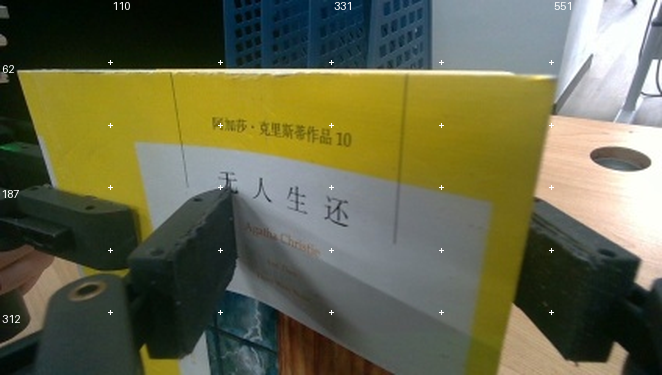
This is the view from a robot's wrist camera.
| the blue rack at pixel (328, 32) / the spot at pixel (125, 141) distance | 32.8cm. |
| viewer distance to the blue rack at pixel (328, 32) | 38.4cm. |
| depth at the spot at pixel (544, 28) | 160.3cm. |
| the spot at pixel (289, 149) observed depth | 8.8cm. |
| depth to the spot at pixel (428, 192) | 7.4cm. |
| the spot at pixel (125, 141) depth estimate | 10.6cm. |
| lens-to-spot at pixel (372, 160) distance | 7.9cm. |
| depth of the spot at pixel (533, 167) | 6.5cm. |
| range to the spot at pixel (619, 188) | 32.1cm. |
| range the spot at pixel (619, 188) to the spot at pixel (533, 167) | 34.7cm. |
